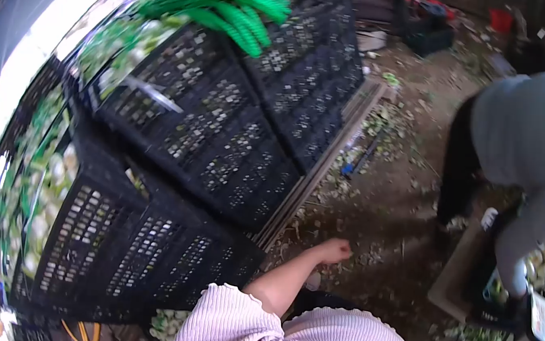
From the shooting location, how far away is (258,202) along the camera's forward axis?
138.5cm

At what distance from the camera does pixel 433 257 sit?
1.171 m

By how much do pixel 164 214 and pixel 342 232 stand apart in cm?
112.0

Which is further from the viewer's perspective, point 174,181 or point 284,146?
point 284,146

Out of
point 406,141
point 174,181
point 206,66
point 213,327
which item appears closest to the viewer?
point 213,327

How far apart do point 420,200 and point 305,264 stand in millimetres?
1267

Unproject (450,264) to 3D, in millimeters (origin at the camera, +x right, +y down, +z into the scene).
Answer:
(871, 477, 947)

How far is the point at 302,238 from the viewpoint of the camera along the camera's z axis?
155.1 centimetres

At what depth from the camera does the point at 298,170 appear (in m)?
1.511

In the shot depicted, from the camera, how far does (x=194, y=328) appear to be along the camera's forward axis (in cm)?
17.0

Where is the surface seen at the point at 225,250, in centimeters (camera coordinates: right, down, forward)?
(-22.0, 35.7, 107.8)

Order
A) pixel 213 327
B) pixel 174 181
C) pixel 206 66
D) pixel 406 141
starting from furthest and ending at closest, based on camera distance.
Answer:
1. pixel 406 141
2. pixel 174 181
3. pixel 206 66
4. pixel 213 327

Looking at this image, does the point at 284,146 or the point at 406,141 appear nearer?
the point at 284,146

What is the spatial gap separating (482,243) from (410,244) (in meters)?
0.516

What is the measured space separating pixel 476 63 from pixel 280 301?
2765mm

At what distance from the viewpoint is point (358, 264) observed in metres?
1.316

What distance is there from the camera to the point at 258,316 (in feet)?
0.757

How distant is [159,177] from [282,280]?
2.397 feet

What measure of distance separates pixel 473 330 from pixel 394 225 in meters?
0.848

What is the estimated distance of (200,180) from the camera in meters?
0.990

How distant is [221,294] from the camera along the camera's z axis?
0.220 m

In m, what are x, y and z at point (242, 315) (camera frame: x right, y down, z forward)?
(-0.034, 0.141, 0.214)

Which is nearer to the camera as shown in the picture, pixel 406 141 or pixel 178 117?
pixel 178 117
